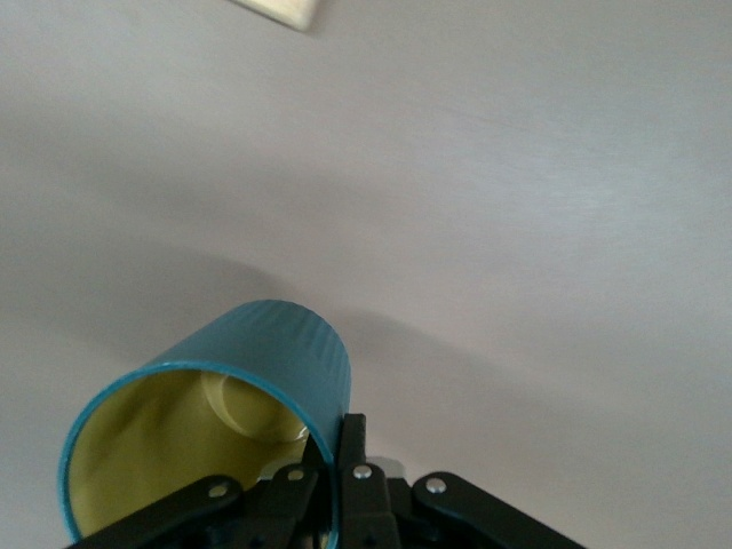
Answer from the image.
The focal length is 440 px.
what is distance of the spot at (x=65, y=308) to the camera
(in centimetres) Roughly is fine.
Approximately 29 centimetres
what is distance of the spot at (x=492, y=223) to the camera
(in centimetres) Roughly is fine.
Approximately 27 centimetres
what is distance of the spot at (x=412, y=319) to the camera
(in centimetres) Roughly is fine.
Approximately 28 centimetres
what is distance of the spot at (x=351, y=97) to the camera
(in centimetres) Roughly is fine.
Approximately 26 centimetres
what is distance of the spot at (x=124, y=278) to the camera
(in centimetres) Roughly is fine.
Approximately 28 centimetres
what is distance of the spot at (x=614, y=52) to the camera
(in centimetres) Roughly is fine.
Approximately 25 centimetres
